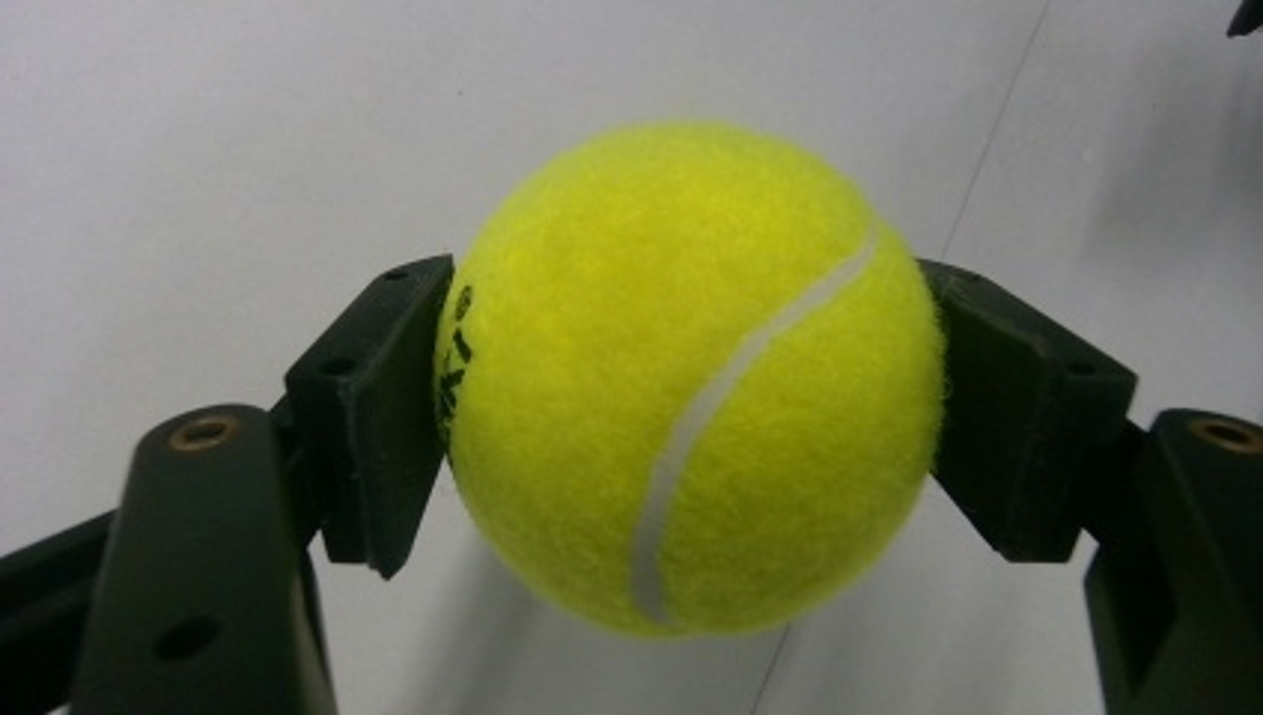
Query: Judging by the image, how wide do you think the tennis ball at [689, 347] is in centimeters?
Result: 5.4 centimeters.
